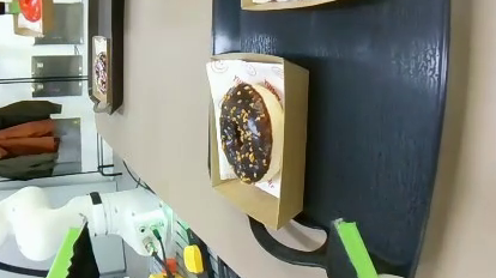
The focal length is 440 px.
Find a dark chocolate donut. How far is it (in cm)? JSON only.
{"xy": [246, 122], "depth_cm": 39.1}
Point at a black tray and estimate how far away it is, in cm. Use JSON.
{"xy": [372, 49], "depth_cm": 29.2}
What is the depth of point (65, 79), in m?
4.23
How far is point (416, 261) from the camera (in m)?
0.25
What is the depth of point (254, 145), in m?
0.38
